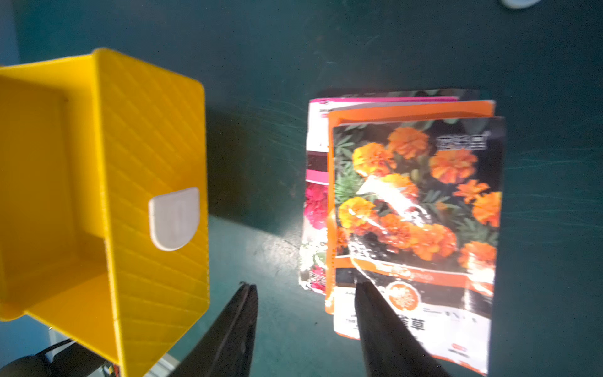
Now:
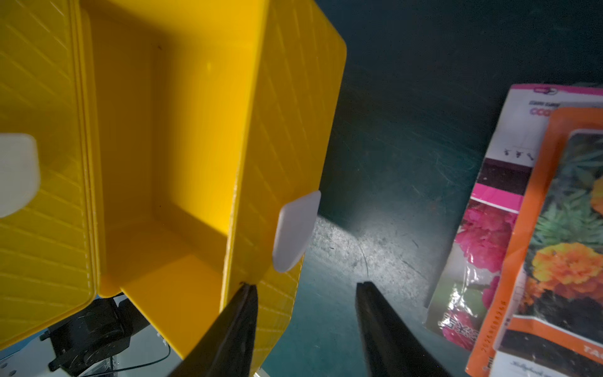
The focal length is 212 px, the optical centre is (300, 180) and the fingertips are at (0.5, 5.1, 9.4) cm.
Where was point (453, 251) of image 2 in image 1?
[304, 222]
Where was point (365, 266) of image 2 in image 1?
[262, 252]
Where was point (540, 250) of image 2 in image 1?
[340, 206]
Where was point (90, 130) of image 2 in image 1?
out of view
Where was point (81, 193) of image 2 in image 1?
out of view
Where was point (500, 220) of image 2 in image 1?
[321, 191]
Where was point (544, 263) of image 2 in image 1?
[345, 215]
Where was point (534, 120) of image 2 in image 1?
[323, 121]
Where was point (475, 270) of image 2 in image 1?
[318, 232]
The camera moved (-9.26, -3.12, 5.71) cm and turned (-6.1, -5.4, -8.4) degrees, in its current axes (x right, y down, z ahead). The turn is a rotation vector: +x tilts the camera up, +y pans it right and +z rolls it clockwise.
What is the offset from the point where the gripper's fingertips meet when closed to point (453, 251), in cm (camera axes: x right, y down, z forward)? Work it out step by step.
In image 1: (304, 222)
Lens distortion: small
Without the rotation = (304, 222) rotated by (6.1, 5.4, 8.4) degrees = (319, 201)
Parallax in x = 319 - 453 = -134 px
Pixels from centre = 319 - 300 = 19 px
Depth = (focal length * move right - pixels from centre * move ahead) / parallax = (212 * (-9.26) - 19 * 5.71) / (-134) = (-1963.12 - 108.49) / (-134) = -2071.61 / (-134) = 15.5 cm
Right of the camera ≈ 11.2 cm
Down from the camera ≈ 4.8 cm
From the fingertips = (right, down, depth) - fingertips = (11.2, 4.8, 15.5) - (0.5, 5.1, 9.4) = (10.7, -0.3, 6.1) cm
Would closing now pinch that exact spot? no
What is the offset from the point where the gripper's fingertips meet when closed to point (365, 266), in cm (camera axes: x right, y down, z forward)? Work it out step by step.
In image 1: (262, 252)
Lens distortion: small
Without the rotation = (262, 252) rotated by (6.1, 5.4, 8.4) degrees = (275, 222)
Parallax in x = 275 - 365 = -90 px
Pixels from centre = 275 - 300 = -25 px
Depth = (focal length * move right - pixels from centre * move ahead) / parallax = (212 * (-9.26) - (-25) * 5.71) / (-90) = (-1963.12 - (-142.75)) / (-90) = -1820.37 / (-90) = 20.2 cm
Right of the camera ≈ 6.2 cm
Down from the camera ≈ 7.6 cm
From the fingertips = (right, down, depth) - fingertips = (6.2, 7.6, 20.2) - (0.5, 5.1, 9.4) = (5.7, 2.5, 10.8) cm
Would closing now pinch that exact spot? no
